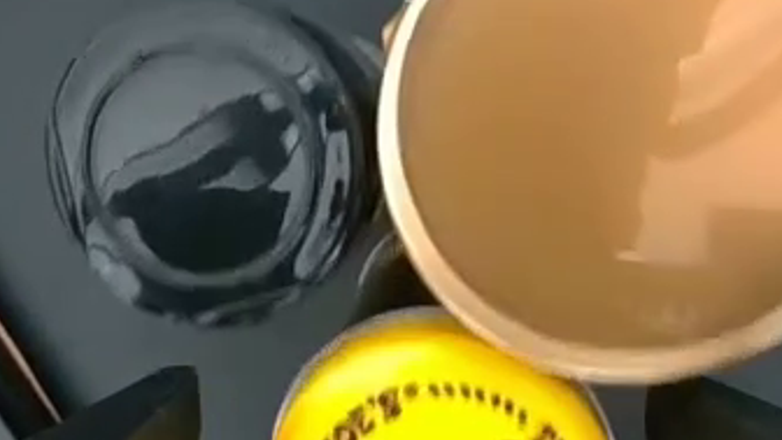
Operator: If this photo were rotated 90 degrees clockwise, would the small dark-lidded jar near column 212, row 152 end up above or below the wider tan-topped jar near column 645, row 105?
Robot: Above.
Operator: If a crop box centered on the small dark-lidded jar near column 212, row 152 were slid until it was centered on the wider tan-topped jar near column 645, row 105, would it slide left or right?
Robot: Right.
